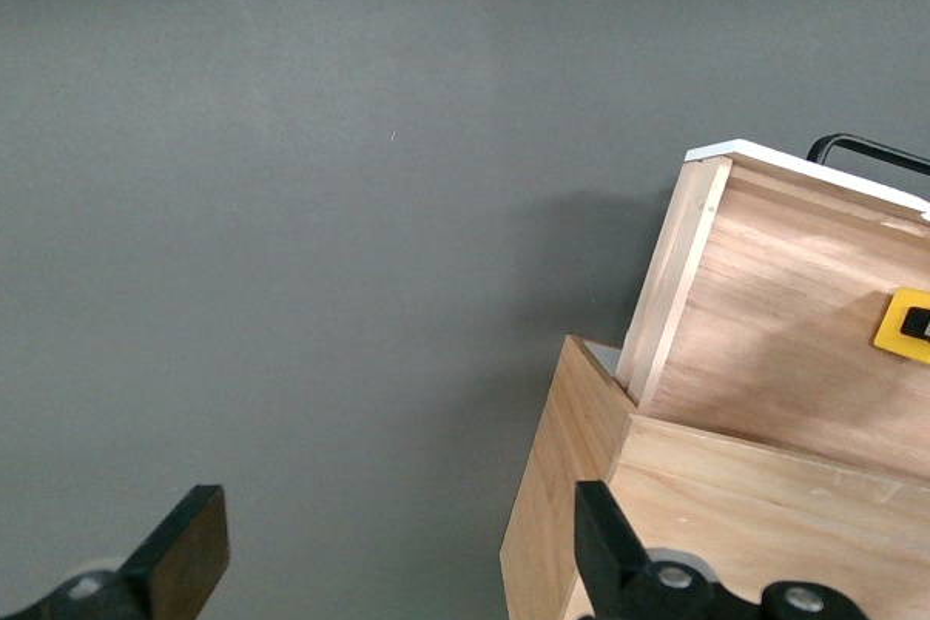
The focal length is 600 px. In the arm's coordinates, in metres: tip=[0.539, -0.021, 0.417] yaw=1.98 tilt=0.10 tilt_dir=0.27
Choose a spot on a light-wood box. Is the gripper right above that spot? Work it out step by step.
Light-wood box: at (808, 494)
Where the gripper would land: (436, 280)
Gap right in the picture ≈ 0.253 m
Gap up in the picture ≈ -0.117 m
Picture right, in the arm's axes = (cos(yaw), sin(yaw)) = (cos(1.98), sin(1.98)) = (-0.398, 0.917)
Picture up, in the arm's axes = (-sin(yaw), cos(yaw)) = (-0.917, -0.398)
Move = gap right × picture right + gap up × picture up = 0.253 × (-0.398, 0.917) + (-0.117) × (-0.917, -0.398) = (0.007, 0.279) m
Target = tip + move = (0.539, -0.021) + (0.007, 0.279) = (0.546, 0.258) m
Length of the move = √(0.007² + 0.279²) = 0.279 m
Lined up (within 0.02 m)? 0.279 ≥ 0.02, so no
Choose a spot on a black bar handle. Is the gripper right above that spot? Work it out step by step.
Black bar handle: at (849, 142)
Where the gripper would land: (436, 280)
Gap right in the picture ≈ 0.302 m
Gap up in the picture ≈ 0.116 m
Picture right, in the arm's axes = (cos(yaw), sin(yaw)) = (cos(1.98), sin(1.98)) = (-0.398, 0.917)
Picture up, in the arm's axes = (-sin(yaw), cos(yaw)) = (-0.917, -0.398)
Move = gap right × picture right + gap up × picture up = 0.302 × (-0.398, 0.917) + 0.116 × (-0.917, -0.398) = (-0.227, 0.231) m
Target = tip + move = (0.539, -0.021) + (-0.227, 0.231) = (0.312, 0.210) m
Length of the move = √((-0.227)² + 0.231²) = 0.324 m
Lined up (within 0.02 m)? 0.324 ≥ 0.02, so no
